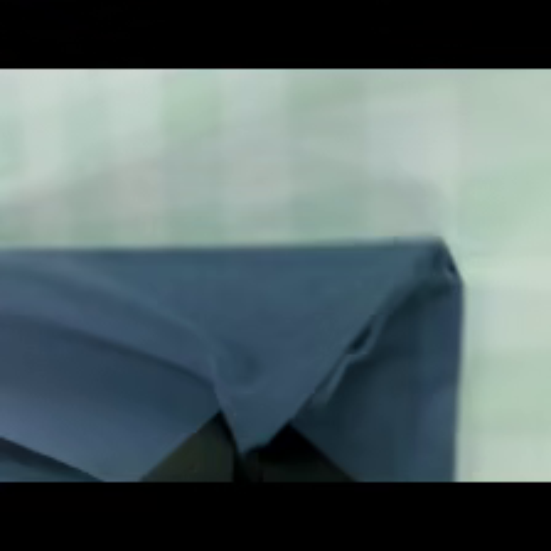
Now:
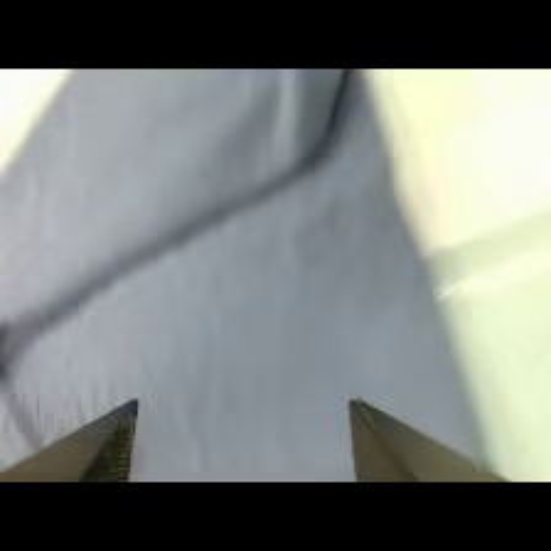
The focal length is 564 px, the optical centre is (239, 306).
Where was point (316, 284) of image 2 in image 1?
out of view
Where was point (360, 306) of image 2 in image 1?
out of view
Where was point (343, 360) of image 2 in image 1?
out of view
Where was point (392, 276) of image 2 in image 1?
out of view
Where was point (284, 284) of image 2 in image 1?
out of view
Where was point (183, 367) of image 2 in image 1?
out of view
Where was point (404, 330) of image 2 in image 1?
out of view
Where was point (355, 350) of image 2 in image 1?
out of view
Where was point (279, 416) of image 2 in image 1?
out of view
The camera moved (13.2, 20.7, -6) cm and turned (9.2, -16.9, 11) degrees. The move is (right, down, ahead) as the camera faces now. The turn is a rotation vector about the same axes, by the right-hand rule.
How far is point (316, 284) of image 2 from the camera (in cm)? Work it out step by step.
In image 1: out of view, so can't triangulate
Depth by eye ≈ 31.1 cm
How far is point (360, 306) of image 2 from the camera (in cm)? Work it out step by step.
In image 1: out of view, so can't triangulate
Depth by eye ≈ 29.3 cm
